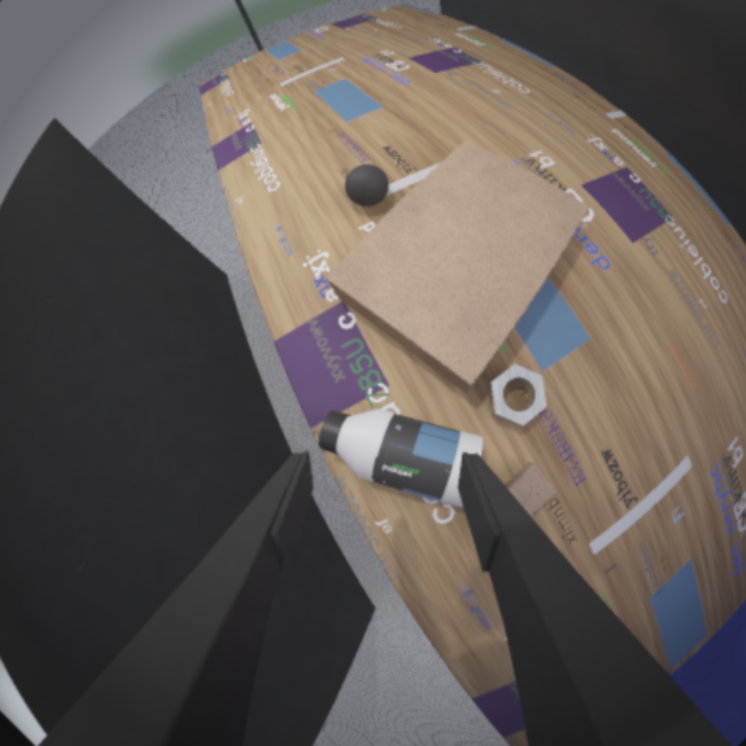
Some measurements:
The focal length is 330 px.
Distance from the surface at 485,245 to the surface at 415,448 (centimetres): 15
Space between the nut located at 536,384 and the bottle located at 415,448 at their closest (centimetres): 2
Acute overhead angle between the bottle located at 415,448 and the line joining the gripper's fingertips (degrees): 16
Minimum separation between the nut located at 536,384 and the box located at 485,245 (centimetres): 1
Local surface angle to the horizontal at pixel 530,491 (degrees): 0
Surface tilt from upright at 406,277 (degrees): 90
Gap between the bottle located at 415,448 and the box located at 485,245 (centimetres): 3
